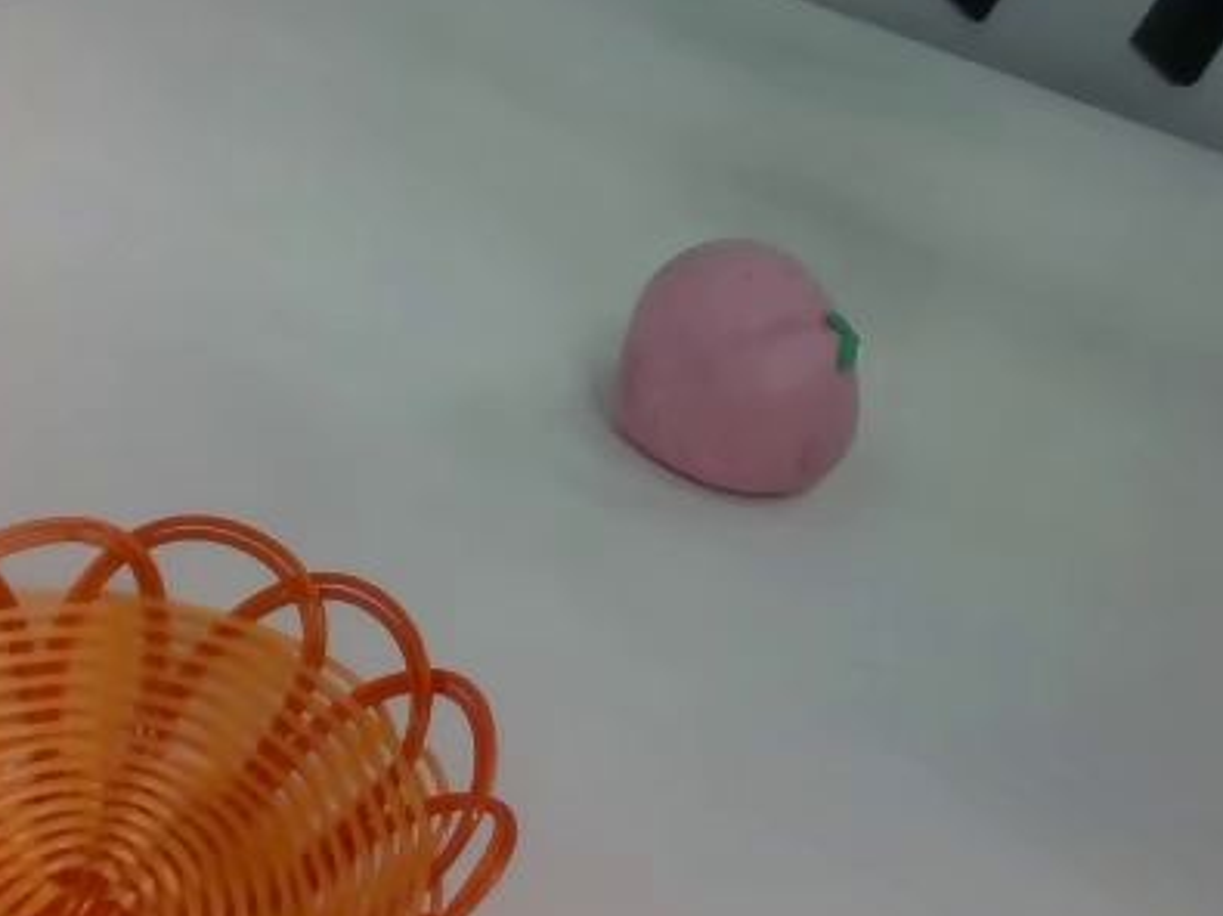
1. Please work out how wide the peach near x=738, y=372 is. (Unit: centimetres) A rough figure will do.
About 6 cm
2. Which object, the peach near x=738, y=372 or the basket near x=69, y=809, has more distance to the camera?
The peach
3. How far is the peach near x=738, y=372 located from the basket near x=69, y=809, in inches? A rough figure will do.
About 7 in
